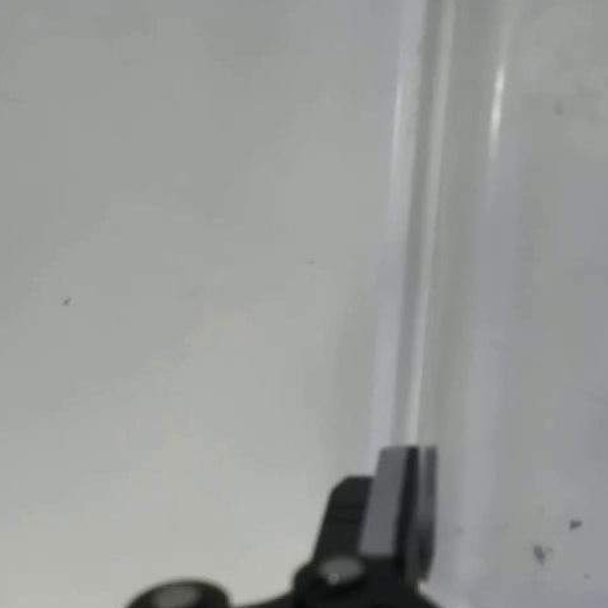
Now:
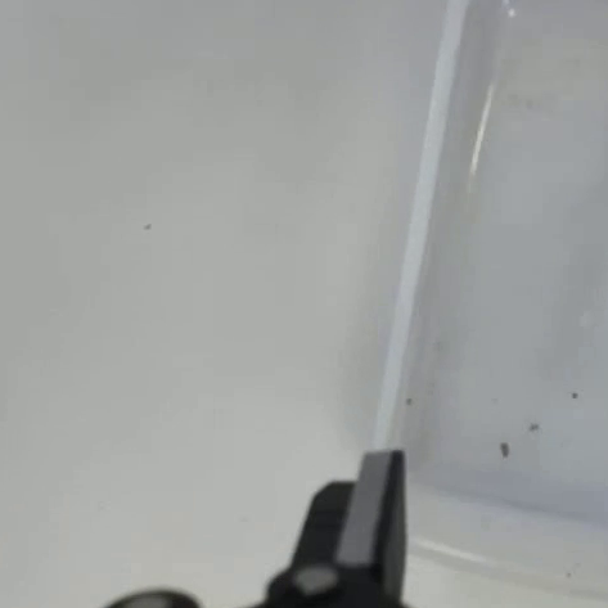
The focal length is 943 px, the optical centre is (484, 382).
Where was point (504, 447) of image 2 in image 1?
[538, 552]
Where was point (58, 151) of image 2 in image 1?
out of view
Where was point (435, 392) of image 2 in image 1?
[444, 484]
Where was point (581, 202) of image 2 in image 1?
out of view
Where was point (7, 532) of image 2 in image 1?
out of view
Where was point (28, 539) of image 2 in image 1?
out of view
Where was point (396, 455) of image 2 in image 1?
on the gripper
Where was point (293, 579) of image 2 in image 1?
on the gripper
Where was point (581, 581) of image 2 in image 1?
out of view
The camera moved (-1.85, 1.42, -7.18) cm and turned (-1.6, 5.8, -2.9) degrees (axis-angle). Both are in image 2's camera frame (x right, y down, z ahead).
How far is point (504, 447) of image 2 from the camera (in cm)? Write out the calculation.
Same point in image 1: (538, 552)
Lens distortion: small
With the camera's turn undone = (538, 552) rotated by (1.6, -5.8, 2.9) degrees = (434, 525)
Disparity in y = 525 − 447 = 78 px
Pixels from centre = 525 − 382 = 143 px
Depth = (focal length × move down − pixels from centre × move ahead) / disparity = (943 × 1.42 − 143 × (-7.18)) / 78 = (1339.06 − (-1026.74)) / 78 = 2365.8 / 78 = 30.3 cm
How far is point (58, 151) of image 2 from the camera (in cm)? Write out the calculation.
Same point in image 1: out of view, so can't triangulate
Depth ≈ 28.3 cm
